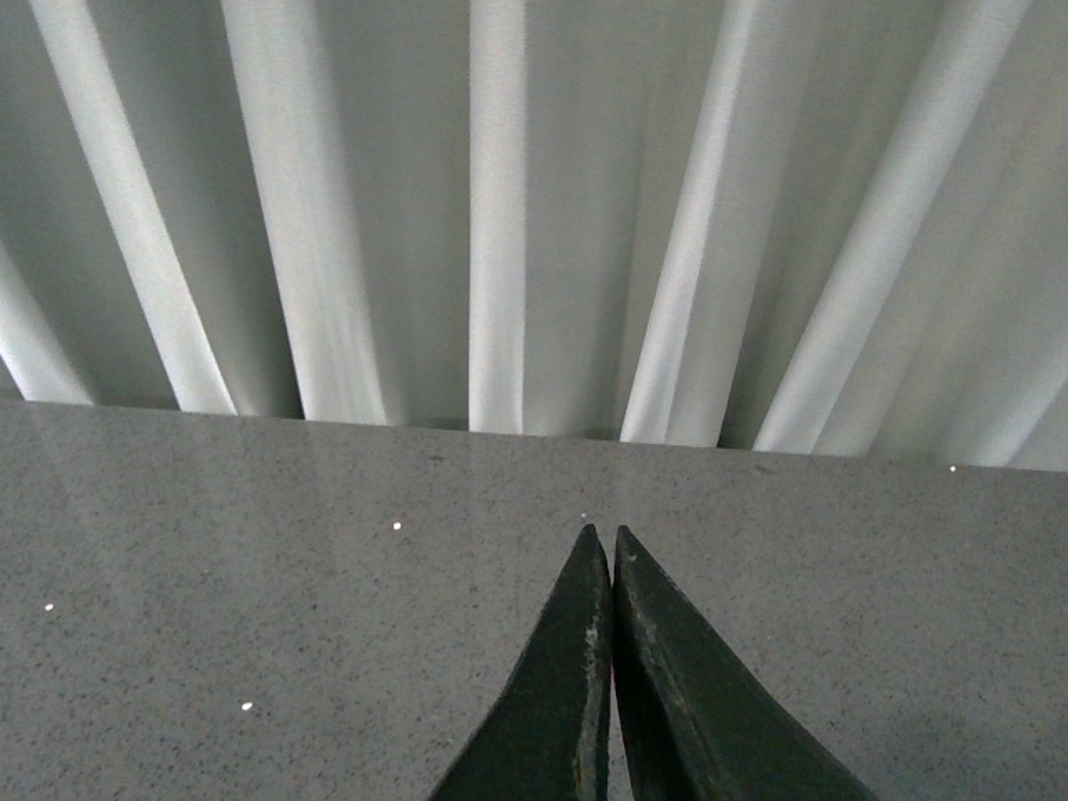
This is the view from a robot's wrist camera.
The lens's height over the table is 13.9 inches.
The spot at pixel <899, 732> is 0.0 inches above the table.
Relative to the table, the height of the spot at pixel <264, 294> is 4.6 inches.
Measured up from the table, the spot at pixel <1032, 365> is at 4.1 inches.
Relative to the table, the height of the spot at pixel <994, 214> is 8.7 inches.
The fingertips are 11.0 inches off the table.
